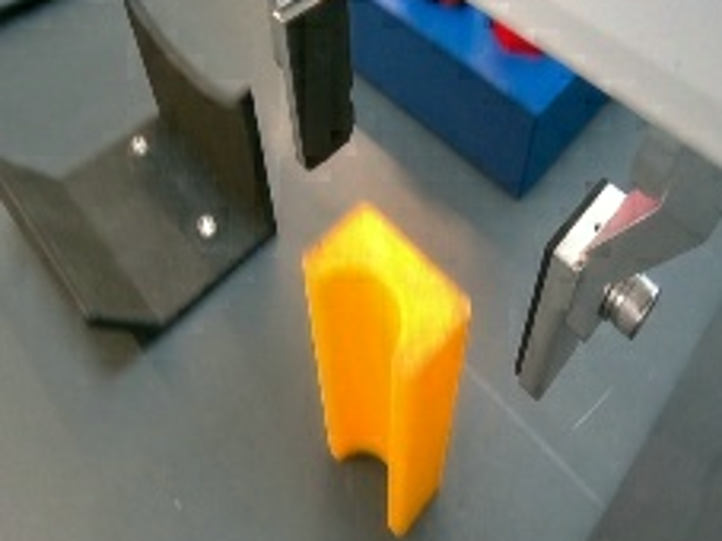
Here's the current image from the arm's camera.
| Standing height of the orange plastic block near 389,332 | 10 centimetres |
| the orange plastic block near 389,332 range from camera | 16 centimetres |
